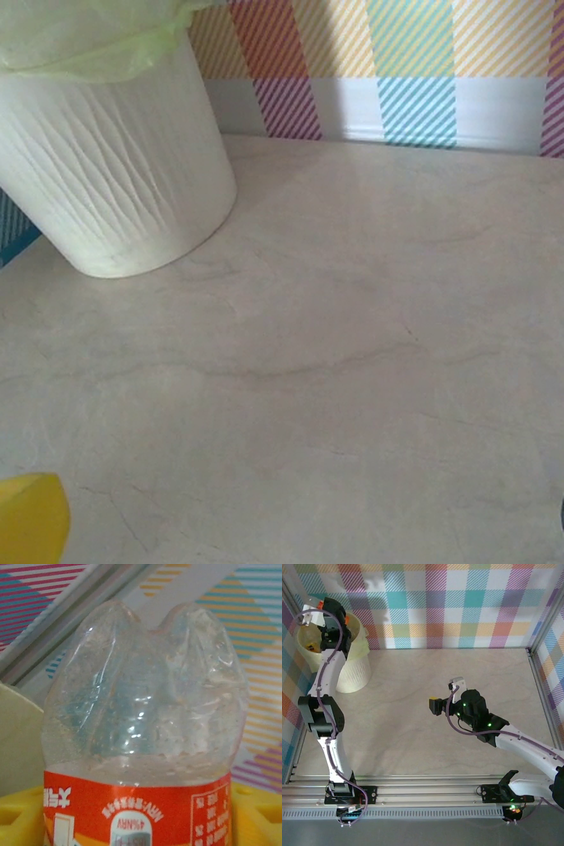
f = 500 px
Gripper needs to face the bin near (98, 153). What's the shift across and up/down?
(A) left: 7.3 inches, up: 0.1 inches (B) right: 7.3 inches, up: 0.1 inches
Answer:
(A) left: 7.3 inches, up: 0.1 inches
